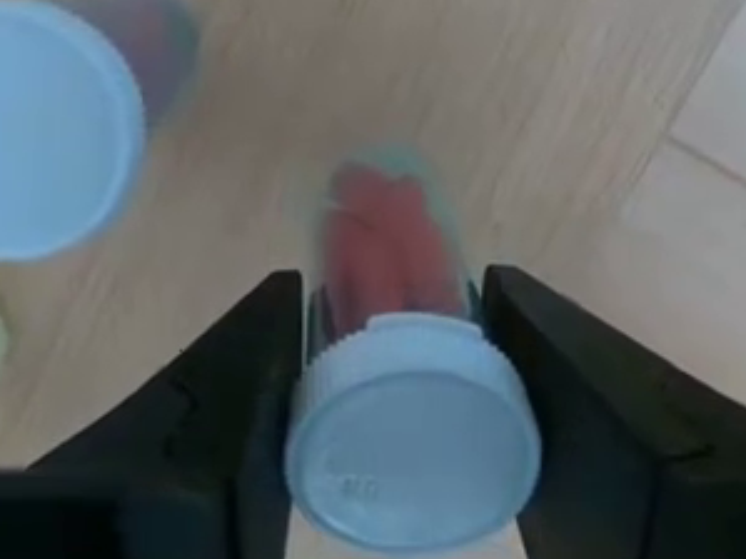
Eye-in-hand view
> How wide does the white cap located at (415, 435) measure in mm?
Approx. 25 mm.
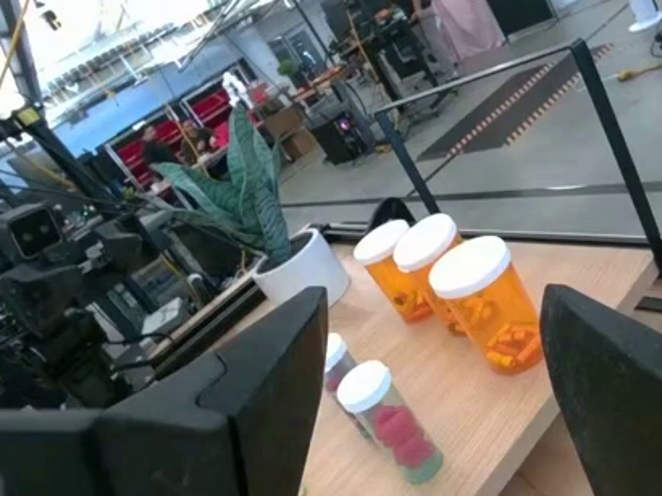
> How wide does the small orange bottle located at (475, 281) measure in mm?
Approx. 38 mm.
